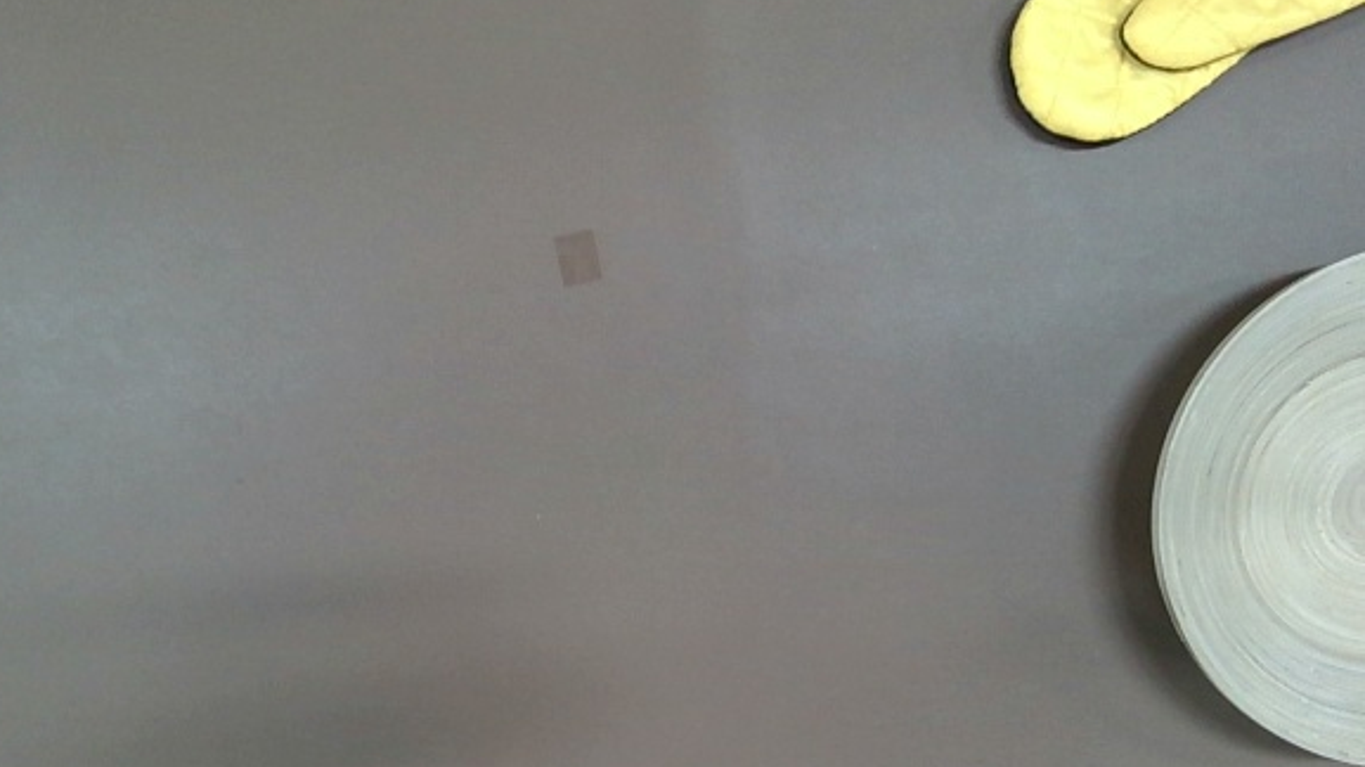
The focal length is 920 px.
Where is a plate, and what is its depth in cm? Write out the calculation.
Pixel: (1262, 462)
Edges: (1258, 311), (1258, 720)
Size in the image = 720 - 311 = 409 px
Real size ≈ 23.5 cm
Distance = focal length · real size / size in the image = 920 · 23.5 / 409 = 52.9 cm
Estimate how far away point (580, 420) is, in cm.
55.6
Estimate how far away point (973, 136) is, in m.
0.530
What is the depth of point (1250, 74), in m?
0.519
